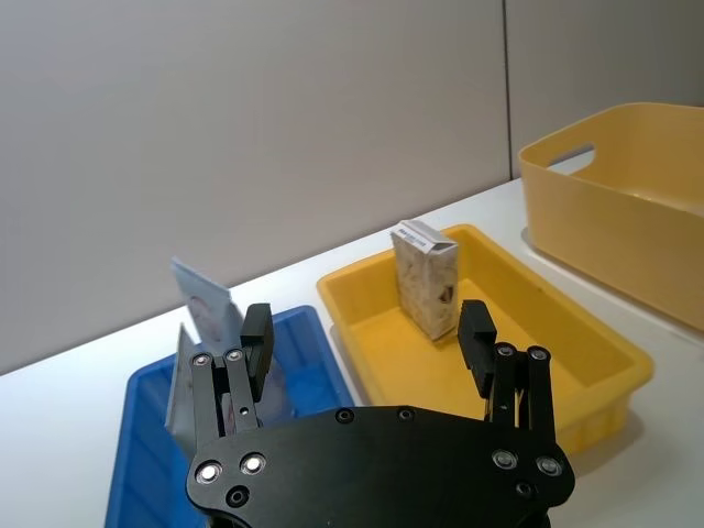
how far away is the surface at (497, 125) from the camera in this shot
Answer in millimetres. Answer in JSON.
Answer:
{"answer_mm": 659}
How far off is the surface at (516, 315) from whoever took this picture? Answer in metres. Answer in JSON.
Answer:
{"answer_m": 0.429}
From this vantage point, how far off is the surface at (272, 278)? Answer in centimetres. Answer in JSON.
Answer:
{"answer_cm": 60.0}
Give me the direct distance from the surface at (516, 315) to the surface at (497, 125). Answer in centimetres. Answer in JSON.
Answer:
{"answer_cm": 35.4}
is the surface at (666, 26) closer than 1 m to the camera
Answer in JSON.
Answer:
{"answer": true}
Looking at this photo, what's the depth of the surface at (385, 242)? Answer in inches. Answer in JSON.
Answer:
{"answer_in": 25.0}
